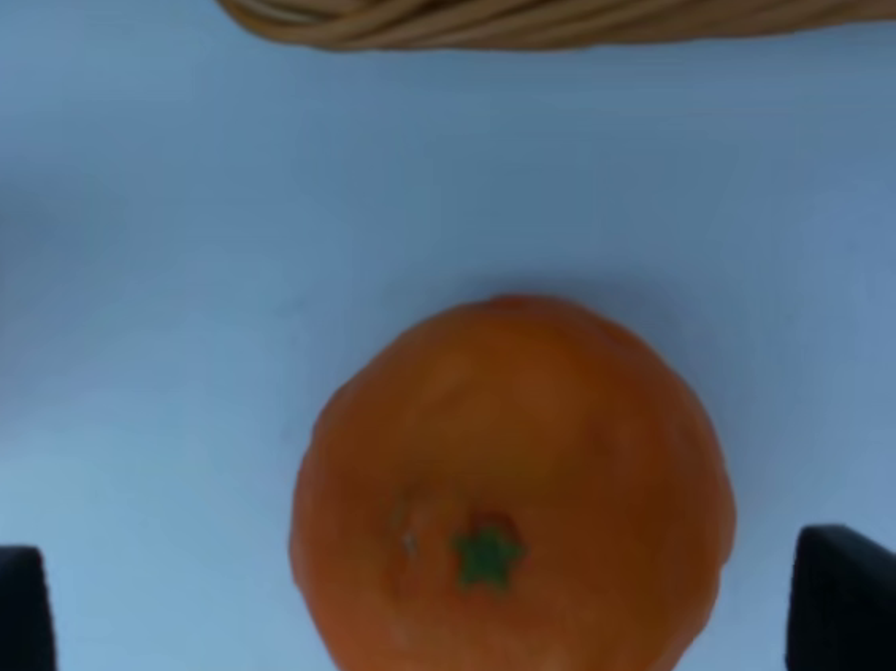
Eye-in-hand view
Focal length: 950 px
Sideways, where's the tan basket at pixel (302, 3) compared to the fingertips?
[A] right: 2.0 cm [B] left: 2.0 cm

[B]

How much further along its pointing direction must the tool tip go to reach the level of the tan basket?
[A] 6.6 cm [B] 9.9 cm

[B]

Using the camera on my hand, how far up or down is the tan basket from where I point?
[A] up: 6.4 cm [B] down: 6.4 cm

[A]

